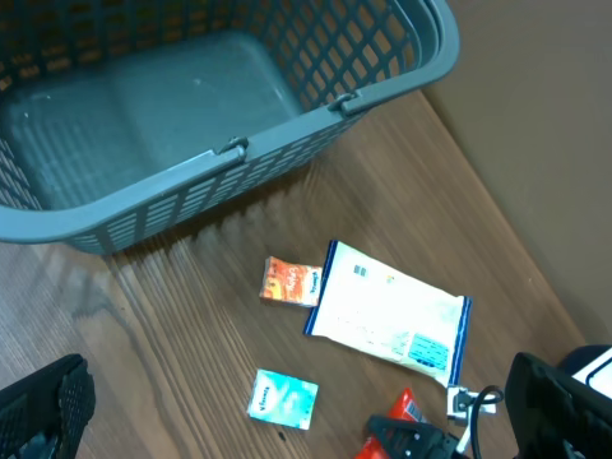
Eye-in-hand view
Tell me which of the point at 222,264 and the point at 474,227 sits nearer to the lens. The point at 222,264.
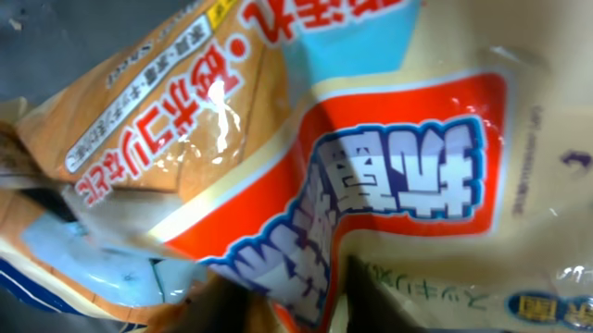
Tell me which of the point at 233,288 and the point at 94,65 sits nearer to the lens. The point at 233,288.
